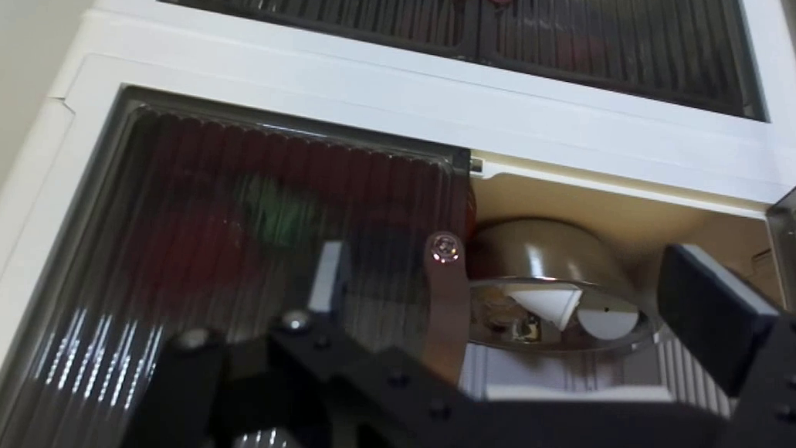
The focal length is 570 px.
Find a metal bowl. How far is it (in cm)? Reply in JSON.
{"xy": [557, 252], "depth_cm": 41.5}
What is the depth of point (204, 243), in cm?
28.7
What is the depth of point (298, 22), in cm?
34.4
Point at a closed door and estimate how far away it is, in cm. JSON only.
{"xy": [248, 244], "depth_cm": 29.0}
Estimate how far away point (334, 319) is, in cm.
11.9
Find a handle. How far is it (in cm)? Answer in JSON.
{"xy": [446, 300], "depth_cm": 27.4}
